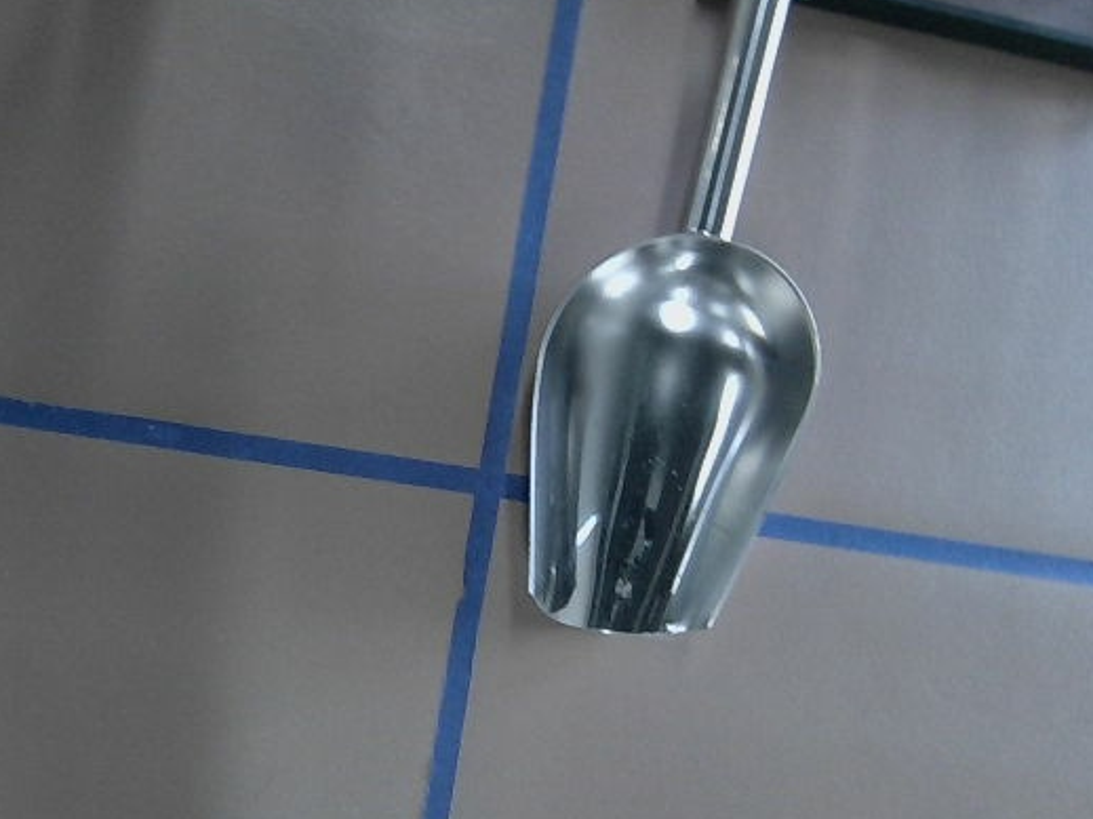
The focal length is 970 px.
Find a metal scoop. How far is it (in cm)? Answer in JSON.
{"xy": [679, 352], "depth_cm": 33.0}
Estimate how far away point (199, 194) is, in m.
0.354
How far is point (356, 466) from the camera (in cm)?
36.1
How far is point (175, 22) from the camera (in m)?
0.353
